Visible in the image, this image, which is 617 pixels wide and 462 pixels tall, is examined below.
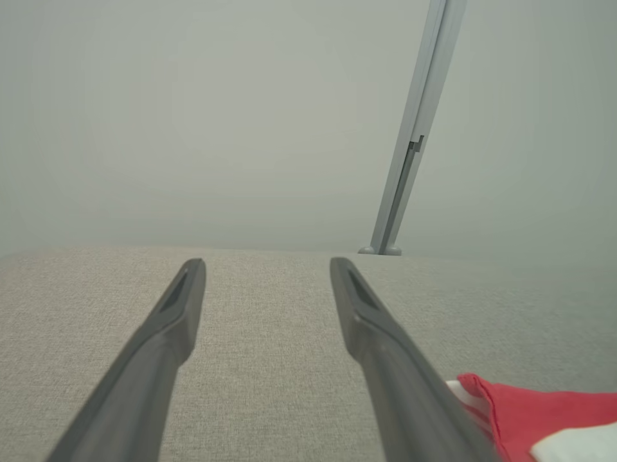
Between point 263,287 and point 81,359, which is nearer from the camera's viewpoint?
point 81,359

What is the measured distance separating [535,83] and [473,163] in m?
0.194

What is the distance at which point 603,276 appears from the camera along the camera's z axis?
1.713ft

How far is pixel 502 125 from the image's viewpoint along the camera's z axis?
2.384ft

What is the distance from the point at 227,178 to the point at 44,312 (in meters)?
0.451

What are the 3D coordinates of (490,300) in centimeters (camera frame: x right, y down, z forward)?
(20.8, 8.1, 37.8)

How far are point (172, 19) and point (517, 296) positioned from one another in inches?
26.65

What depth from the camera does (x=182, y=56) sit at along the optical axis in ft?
1.830

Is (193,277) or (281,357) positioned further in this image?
(281,357)

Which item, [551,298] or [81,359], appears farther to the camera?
[551,298]

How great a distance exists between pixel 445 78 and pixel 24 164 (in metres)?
0.868

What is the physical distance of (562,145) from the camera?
76.6cm

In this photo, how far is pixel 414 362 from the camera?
0.068 meters

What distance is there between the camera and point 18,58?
19.66 inches

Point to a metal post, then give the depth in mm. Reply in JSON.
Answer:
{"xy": [409, 161], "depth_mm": 735}

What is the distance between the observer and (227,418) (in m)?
0.194

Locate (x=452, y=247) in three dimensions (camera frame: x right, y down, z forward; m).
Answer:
(0.369, 0.043, 0.845)

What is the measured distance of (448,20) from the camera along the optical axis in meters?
0.629
